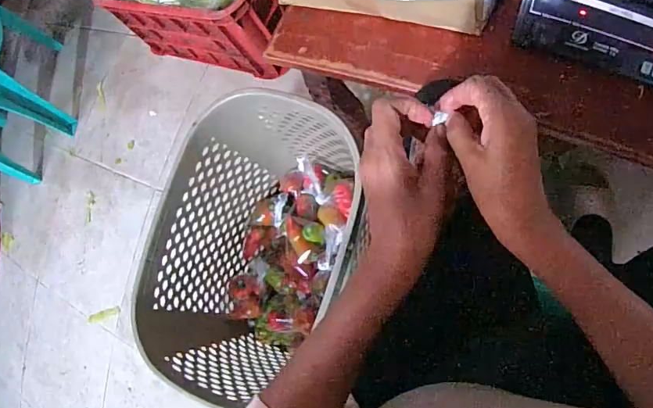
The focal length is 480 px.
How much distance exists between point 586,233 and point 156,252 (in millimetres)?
805

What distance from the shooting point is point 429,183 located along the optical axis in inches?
14.36

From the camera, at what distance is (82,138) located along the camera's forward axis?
138.7cm

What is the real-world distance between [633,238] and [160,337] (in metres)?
0.90

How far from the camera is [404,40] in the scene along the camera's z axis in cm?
63.4

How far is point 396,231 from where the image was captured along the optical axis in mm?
361

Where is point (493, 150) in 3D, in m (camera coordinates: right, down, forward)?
(0.119, -0.039, 0.328)

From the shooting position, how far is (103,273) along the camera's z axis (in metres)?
1.24

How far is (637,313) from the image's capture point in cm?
29.5

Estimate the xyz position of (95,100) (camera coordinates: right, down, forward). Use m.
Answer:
(-0.774, -0.328, 1.416)

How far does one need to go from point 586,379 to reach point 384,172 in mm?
227

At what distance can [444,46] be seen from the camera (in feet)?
2.00

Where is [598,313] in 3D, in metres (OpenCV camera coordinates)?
(0.198, 0.083, 0.309)

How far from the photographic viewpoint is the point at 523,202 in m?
0.32

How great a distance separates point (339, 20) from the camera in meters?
0.68
